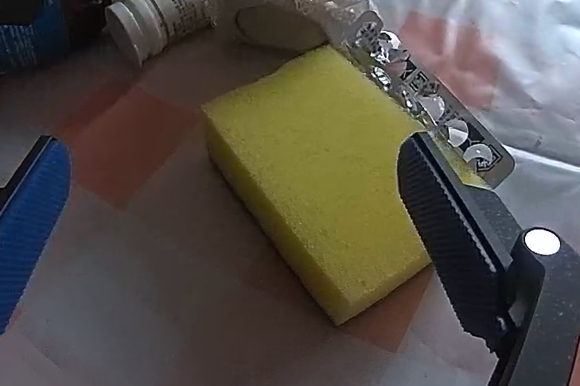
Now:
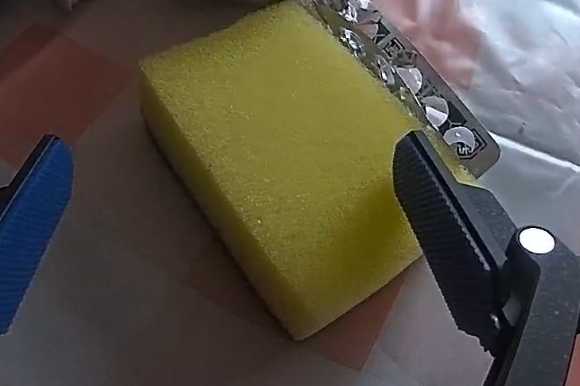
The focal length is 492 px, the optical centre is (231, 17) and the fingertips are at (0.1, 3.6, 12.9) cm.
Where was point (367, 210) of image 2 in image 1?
[393, 213]
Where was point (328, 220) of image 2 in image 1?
[360, 222]
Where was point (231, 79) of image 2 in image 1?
[276, 113]
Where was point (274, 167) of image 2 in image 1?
[312, 181]
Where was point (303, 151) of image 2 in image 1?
[338, 168]
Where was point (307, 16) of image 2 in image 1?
[341, 58]
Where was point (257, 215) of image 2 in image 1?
[297, 217]
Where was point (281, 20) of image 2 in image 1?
[317, 63]
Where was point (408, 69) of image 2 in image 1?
[432, 98]
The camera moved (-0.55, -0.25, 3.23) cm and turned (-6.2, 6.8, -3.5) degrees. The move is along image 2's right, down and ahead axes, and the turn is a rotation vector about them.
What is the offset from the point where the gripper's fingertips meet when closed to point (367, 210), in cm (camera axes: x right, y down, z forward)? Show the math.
Same point in image 1: (393, 213)
Lens distortion: too large to triangulate
Estimated depth ≈ 11.2 cm
Right of the camera ≈ 3.4 cm
Down from the camera ≈ 4.8 cm
Offset = (right, down, depth) - fingertips = (3.4, 4.8, 11.2) - (0.1, 3.6, 12.9) = (3.3, 1.2, -1.7) cm
Would closing now pinch that exact spot? maybe
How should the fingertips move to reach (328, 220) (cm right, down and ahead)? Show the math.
Same point in image 1: (360, 222)
Lens distortion: too large to triangulate
Estimated depth ≈ 11.0 cm
Right of the camera ≈ 2.3 cm
Down from the camera ≈ 4.9 cm
Offset = (right, down, depth) - fingertips = (2.3, 4.9, 11.0) - (0.1, 3.6, 12.9) = (2.2, 1.3, -1.9) cm
Would closing now pinch that exact spot? maybe
